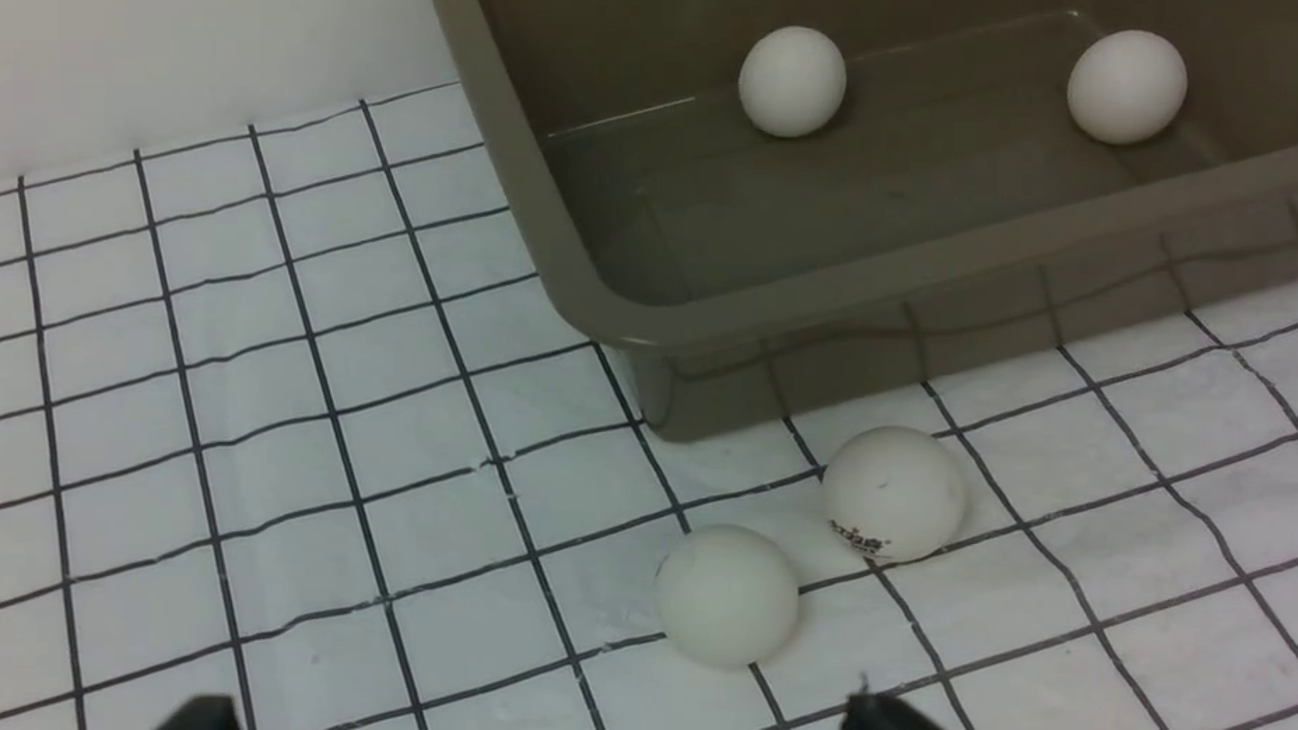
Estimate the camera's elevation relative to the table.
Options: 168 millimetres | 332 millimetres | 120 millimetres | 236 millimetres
332 millimetres
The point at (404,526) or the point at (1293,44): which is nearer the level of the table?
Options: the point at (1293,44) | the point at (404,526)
the point at (404,526)
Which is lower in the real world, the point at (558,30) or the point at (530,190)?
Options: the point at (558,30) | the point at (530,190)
the point at (558,30)
